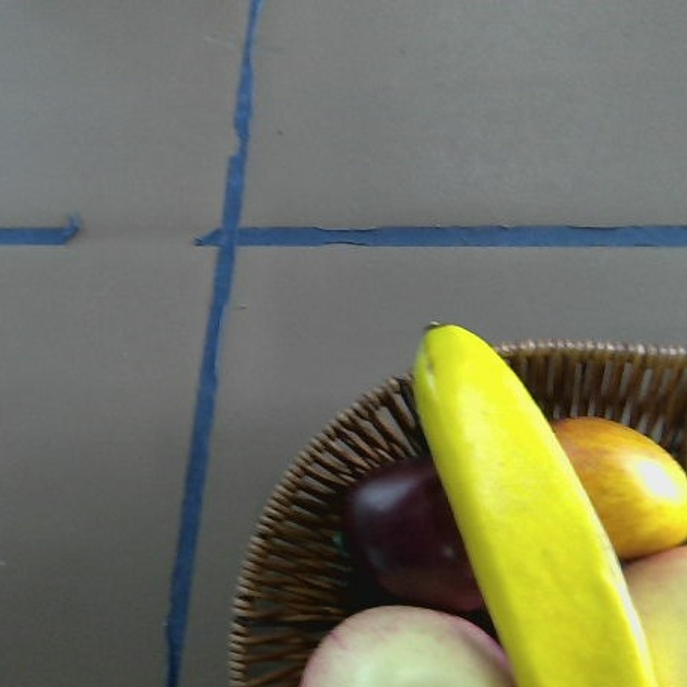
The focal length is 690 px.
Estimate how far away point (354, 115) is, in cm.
35.4
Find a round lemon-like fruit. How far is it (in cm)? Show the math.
Position in the image: (642, 495)
Edge pixels: (603, 419), (669, 547)
Size in pixels = √((669 − 603)² + (547 − 419)²) = 144 px
Real size ≈ 4.8 cm
Distance = focal length × real size / size in pixels = 690 × 4.8 / 144 = 23.0 cm
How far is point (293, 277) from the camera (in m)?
0.343
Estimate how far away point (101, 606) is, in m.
0.331
